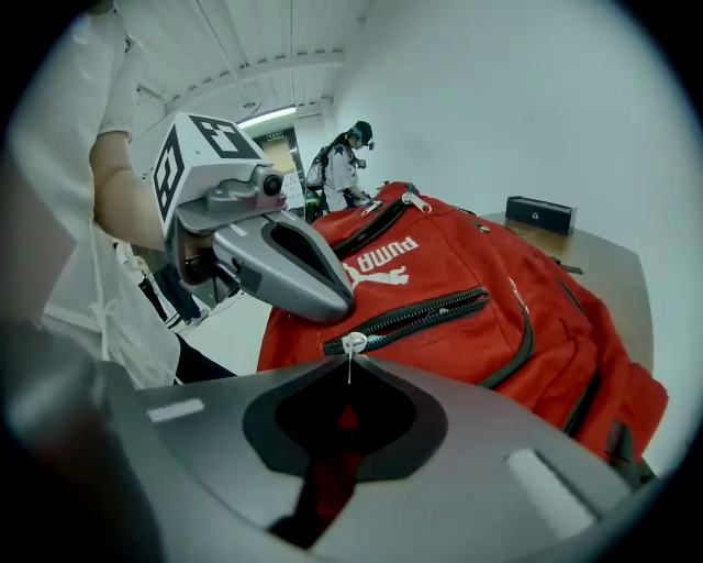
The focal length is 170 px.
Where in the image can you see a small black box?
(539, 212)

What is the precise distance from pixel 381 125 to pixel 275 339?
2.101 meters

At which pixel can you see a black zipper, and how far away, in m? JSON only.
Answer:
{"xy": [423, 315], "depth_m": 0.112}

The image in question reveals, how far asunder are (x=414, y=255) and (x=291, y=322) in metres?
0.133

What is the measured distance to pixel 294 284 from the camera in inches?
3.86

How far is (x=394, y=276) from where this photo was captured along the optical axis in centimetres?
14.2

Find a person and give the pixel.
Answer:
[345, 161]

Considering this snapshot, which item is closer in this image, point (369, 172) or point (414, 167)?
point (414, 167)

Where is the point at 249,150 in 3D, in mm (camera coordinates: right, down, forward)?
(-88, -110, 108)

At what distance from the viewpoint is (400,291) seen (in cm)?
13.0

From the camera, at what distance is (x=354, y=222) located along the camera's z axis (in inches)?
9.25

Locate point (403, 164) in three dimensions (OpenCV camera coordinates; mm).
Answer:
(479, -1059, 1335)

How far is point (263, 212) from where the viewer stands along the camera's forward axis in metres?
0.124

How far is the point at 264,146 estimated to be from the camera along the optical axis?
121.39 inches

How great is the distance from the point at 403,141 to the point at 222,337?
2.709 m

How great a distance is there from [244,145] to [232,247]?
9.8 cm

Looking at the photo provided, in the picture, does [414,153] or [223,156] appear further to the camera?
[414,153]

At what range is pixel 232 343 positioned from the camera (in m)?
1.447

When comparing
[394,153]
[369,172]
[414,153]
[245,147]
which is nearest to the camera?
[245,147]

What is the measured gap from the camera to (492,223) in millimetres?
192
